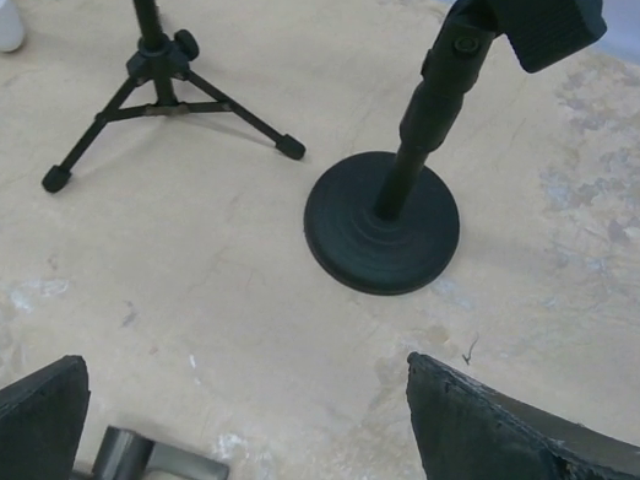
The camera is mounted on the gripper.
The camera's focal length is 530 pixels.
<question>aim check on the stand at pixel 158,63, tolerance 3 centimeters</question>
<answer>No.</answer>
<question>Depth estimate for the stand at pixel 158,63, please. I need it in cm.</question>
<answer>35.8 centimeters.</answer>
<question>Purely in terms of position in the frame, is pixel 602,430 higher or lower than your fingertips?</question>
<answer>Lower.</answer>
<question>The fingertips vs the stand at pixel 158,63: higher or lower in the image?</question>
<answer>Lower.</answer>
